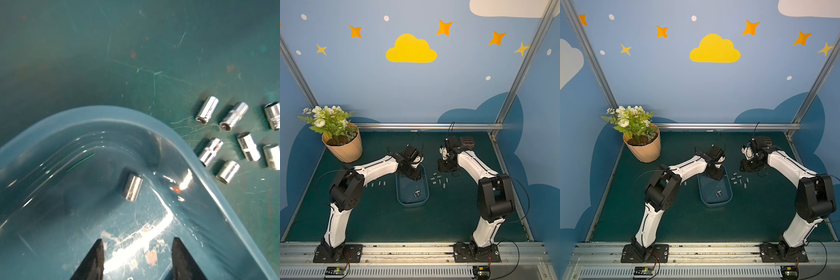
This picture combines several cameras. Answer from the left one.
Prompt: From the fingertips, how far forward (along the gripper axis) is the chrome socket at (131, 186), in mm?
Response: ~36 millimetres

